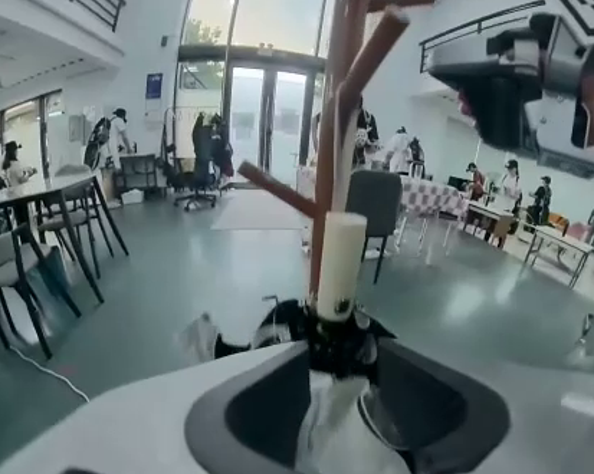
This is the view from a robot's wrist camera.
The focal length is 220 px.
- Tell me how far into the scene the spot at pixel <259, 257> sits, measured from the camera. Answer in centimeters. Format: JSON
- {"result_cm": 182.3}
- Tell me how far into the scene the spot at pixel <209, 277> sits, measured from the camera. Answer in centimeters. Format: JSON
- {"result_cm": 153.5}
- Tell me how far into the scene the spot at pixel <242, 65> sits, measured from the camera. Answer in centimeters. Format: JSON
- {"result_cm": 332.3}
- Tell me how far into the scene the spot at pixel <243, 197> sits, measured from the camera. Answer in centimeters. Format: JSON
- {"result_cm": 366.6}
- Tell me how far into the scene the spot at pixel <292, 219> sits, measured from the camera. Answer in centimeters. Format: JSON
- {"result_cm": 273.2}
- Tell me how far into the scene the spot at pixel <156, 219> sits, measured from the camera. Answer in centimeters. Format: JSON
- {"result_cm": 261.9}
